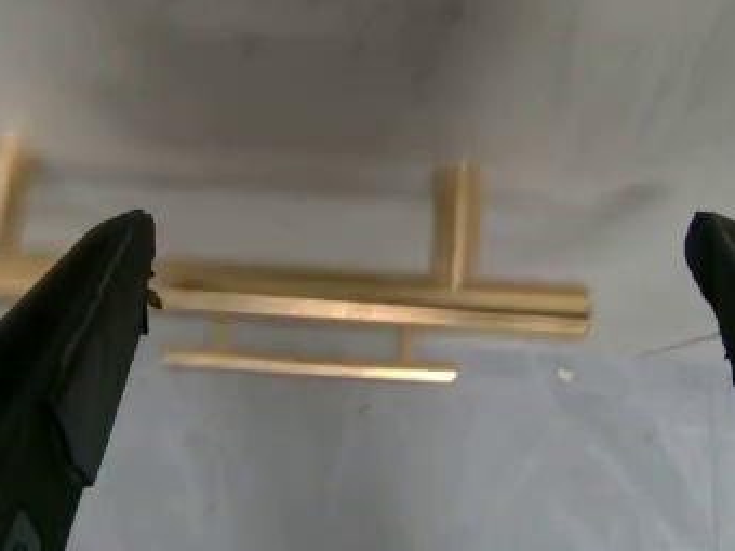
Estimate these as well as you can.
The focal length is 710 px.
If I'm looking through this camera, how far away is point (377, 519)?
53.6 centimeters
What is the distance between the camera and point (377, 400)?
55.5 centimeters
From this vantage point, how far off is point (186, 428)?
55.7 centimeters
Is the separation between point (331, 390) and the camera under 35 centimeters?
no
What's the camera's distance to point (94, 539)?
53.9 centimeters
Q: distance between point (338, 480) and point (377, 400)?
6.6 centimeters
